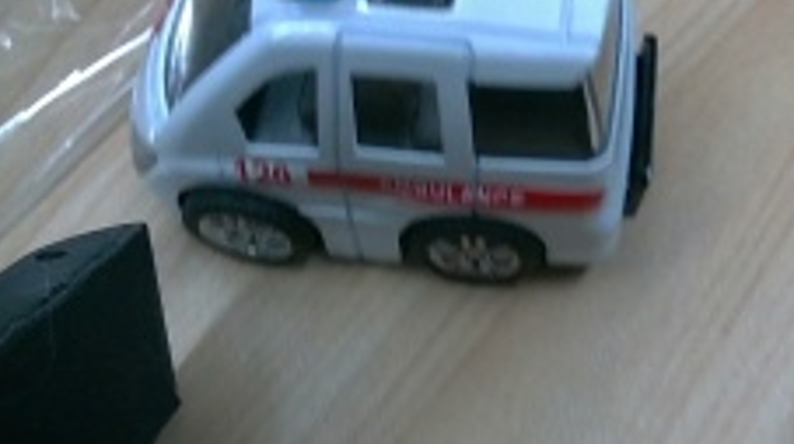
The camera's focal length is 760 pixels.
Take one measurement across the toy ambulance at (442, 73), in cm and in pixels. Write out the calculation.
Physical span ~ 6.2 cm
Edge pixels: (138, 73), (655, 73)
Span in the image = 655 - 138 = 517 px
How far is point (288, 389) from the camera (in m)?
0.096
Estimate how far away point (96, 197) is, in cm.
10.5
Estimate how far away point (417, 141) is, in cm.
8.1
